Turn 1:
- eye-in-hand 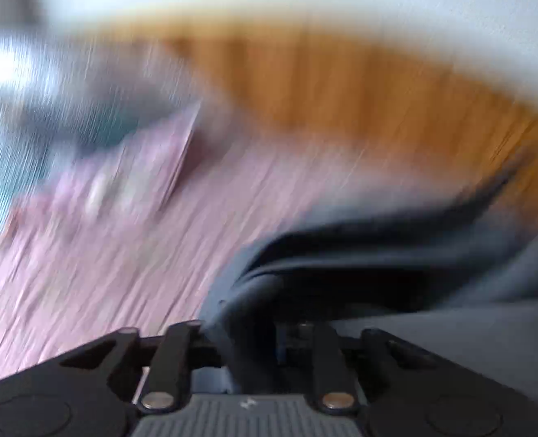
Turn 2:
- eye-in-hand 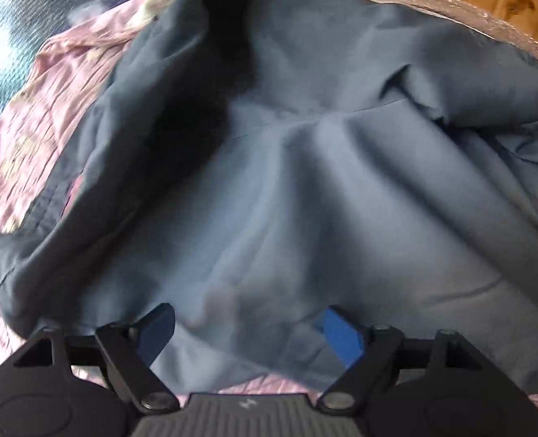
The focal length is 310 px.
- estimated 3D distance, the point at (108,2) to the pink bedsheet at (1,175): 35.4 cm
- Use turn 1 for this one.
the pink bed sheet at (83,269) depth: 30.9 cm
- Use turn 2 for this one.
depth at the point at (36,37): 34.1 cm
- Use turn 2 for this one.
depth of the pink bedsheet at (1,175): 26.2 cm
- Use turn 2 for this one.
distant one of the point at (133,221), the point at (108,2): the point at (108,2)
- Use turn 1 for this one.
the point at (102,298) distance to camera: 28.0 cm
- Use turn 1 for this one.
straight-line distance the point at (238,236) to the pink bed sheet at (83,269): 19.3 cm
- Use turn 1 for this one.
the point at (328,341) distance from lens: 8.9 cm
